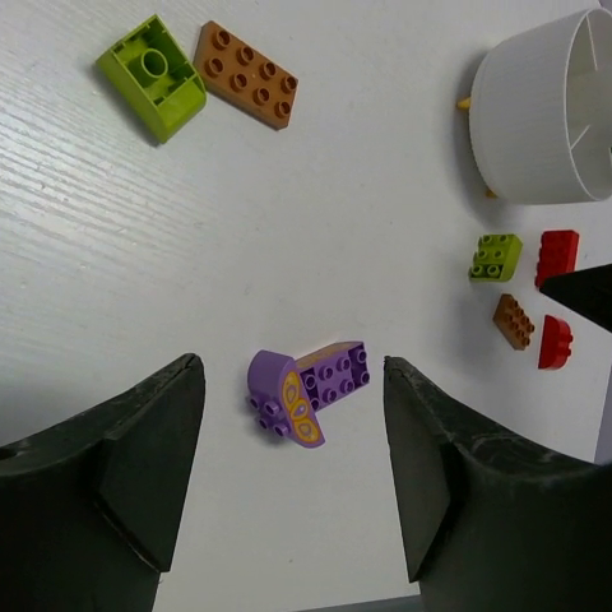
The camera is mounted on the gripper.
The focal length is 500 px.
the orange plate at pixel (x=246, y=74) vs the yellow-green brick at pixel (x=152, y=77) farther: orange plate
